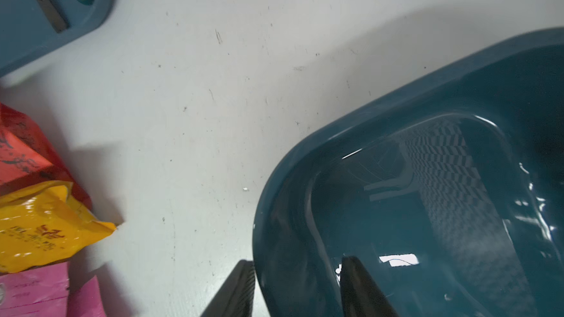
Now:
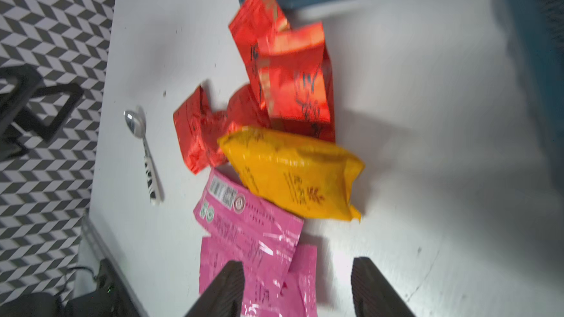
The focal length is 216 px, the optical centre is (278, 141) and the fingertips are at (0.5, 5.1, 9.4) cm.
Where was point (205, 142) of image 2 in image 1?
out of view
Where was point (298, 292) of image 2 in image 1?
out of view
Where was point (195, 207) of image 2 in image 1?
out of view
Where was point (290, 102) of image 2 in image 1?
[0, 166]
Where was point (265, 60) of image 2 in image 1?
out of view
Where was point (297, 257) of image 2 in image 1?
[79, 298]
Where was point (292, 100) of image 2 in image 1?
[0, 163]
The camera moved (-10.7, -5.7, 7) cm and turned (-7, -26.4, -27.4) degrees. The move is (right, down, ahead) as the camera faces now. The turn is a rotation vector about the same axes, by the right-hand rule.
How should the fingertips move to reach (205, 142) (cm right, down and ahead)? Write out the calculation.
In image 1: out of view, so can't triangulate
Depth by eye: about 22.0 cm
Right of the camera: about -7.6 cm
Down from the camera: about 0.1 cm
From the fingertips = (right, down, depth) - fingertips = (-7.6, 0.1, 22.0) - (0.5, 5.1, 9.4) = (-8.1, -5.0, 12.6) cm
Would the fingertips close on that exact spot? no
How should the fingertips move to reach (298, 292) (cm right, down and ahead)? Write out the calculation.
In image 1: out of view, so can't triangulate
Depth by eye: about 16.8 cm
Right of the camera: about 1.4 cm
Down from the camera: about 11.0 cm
From the fingertips = (right, down, depth) - fingertips = (1.4, 11.0, 16.8) - (0.5, 5.1, 9.4) = (0.9, 5.9, 7.4) cm
Would the fingertips close on that exact spot? no
